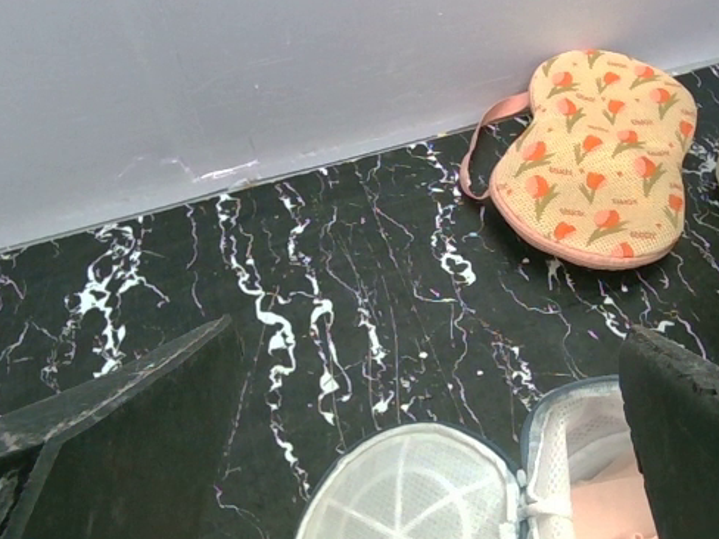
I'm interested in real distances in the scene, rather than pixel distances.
The spot at (335, 315) and the spot at (525, 401) are 17.8 cm apart.
The z-distance from the camera to the spot at (128, 520) is 10.2 cm.
The estimated depth of the spot at (335, 315) from the camera is 56.1 cm.
Of the spot at (618, 43) and the spot at (486, 317), the lower depth value goes to the spot at (486, 317).
The distance between the camera and the spot at (525, 401) comes out to 48.6 cm.
The distance of the spot at (559, 27) from the spot at (128, 520) is about 69.1 cm.
The spot at (559, 27) has a depth from the camera of 66.9 cm.
The estimated depth of the spot at (99, 264) from the camera is 63.2 cm.
